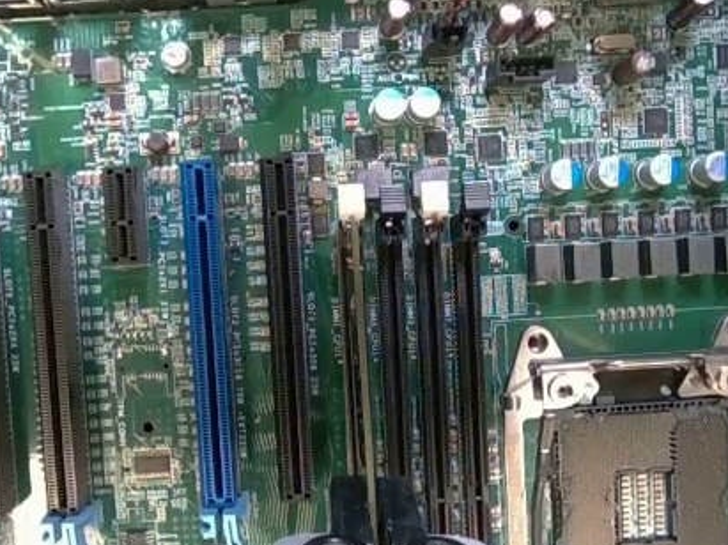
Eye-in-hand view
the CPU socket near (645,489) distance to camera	7.7 in.
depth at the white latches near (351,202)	6.8 in.
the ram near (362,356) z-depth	7.4 in.
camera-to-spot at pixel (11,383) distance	7.2 in.
